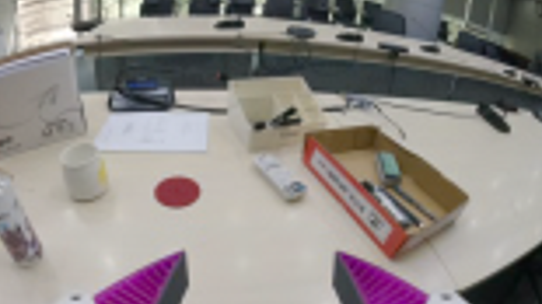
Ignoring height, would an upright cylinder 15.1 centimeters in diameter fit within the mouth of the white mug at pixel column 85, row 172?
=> No.
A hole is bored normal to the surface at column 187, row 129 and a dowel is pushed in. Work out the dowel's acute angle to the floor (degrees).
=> Approximately 89°.
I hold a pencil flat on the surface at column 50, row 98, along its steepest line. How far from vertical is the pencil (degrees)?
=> Approximately 1°.
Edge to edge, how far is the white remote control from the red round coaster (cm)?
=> Approximately 13.0 centimeters.
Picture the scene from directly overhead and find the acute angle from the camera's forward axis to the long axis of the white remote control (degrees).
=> Approximately 37°.
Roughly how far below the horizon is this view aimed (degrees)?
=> Approximately 32°.
